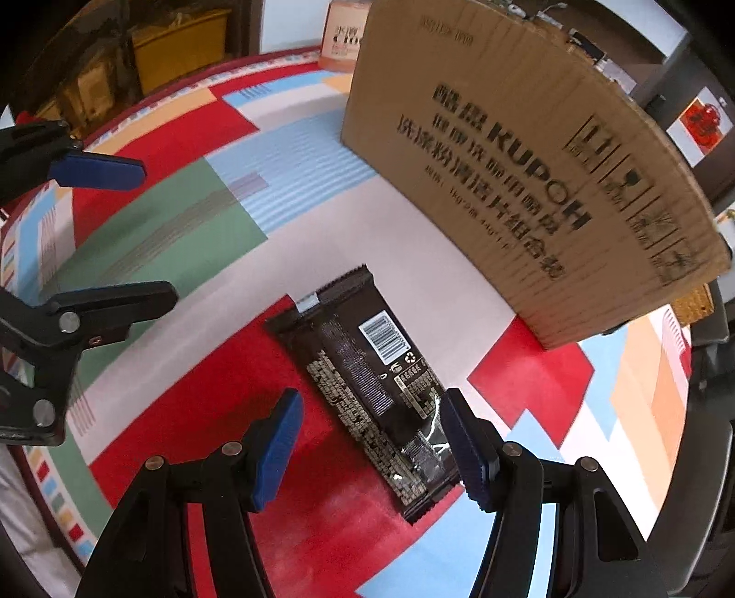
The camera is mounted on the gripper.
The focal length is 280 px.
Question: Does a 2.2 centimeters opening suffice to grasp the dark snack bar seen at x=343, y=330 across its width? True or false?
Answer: false

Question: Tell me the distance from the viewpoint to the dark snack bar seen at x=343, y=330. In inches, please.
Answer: About 5 inches.

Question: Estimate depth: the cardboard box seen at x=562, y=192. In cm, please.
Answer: It's about 10 centimeters away.

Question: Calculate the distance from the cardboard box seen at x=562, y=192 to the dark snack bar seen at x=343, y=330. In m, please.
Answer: That's roughly 0.13 meters.

